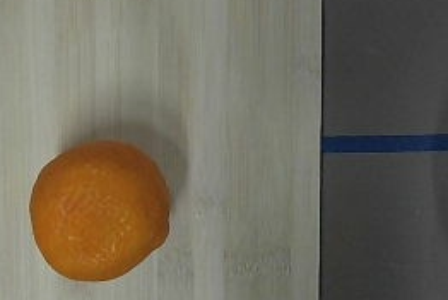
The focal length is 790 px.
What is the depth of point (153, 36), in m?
0.446
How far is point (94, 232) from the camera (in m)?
0.388
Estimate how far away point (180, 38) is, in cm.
44.7
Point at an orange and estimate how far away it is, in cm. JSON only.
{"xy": [100, 211], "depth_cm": 38.9}
